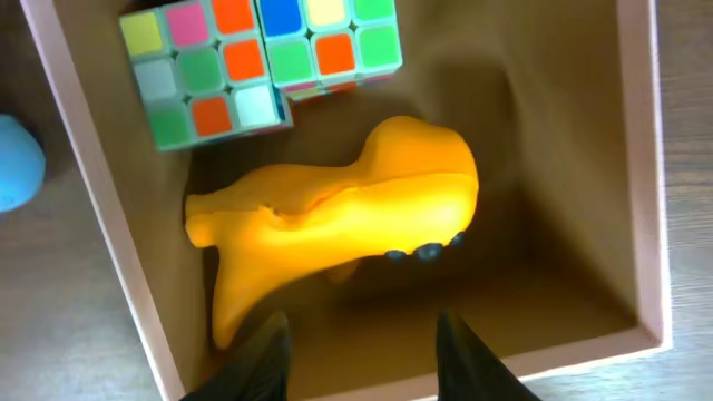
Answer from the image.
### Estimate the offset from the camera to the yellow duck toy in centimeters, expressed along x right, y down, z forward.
(-2.2, 0.8, 15.5)

